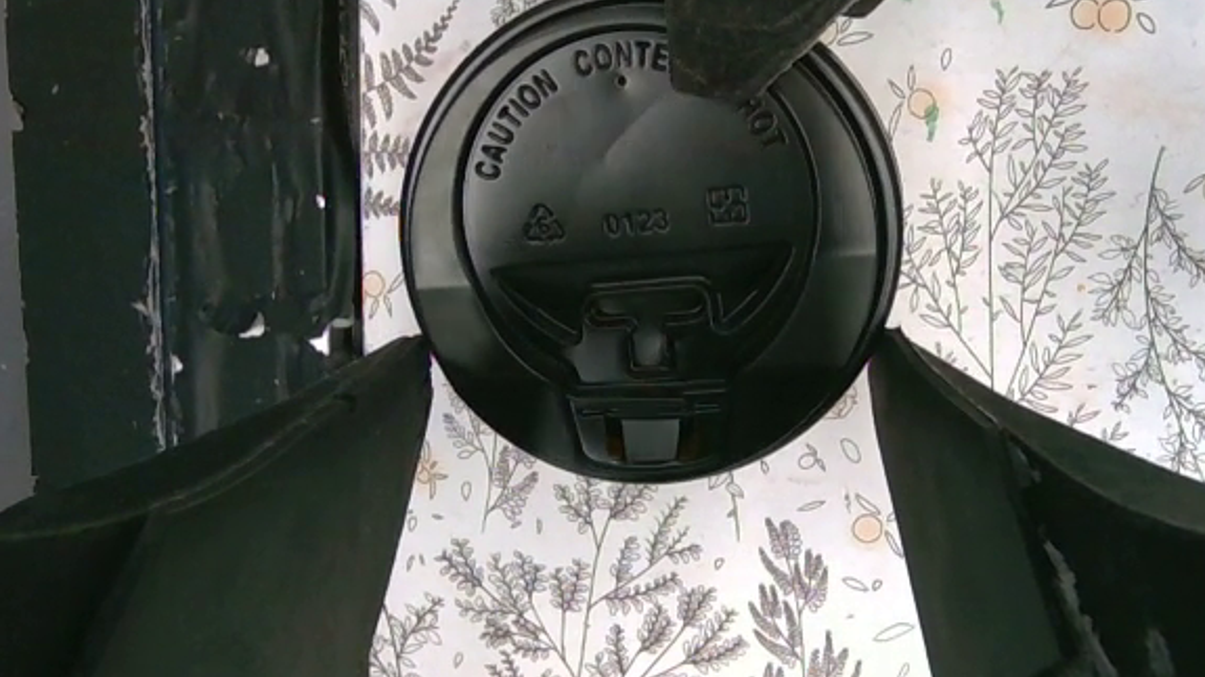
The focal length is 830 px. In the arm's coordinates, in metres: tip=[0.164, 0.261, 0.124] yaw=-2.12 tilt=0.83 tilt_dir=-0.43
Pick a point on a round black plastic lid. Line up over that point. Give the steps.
Round black plastic lid: at (650, 271)
Where the gripper would land: (651, 356)
Error right in the image ≈ 0.001 m
Error up in the image ≈ 0.016 m
Image right, in the arm's axes = (cos(yaw), sin(yaw)) = (cos(-2.12), sin(-2.12)) = (-0.522, -0.853)
Image up, in the arm's axes = (-sin(yaw), cos(yaw)) = (0.853, -0.522)
Move = error right · image right + error up · image up = 0.001 · (-0.522, -0.853) + 0.016 · (0.853, -0.522) = (0.013, -0.009) m
Goal = tip + move = (0.164, 0.261) + (0.013, -0.009) = (0.177, 0.252) m
Length of the move = √(0.013² + (-0.009)²) = 0.016 m
Already lined up (within 0.02 m)? 0.016 < 0.02, so yes
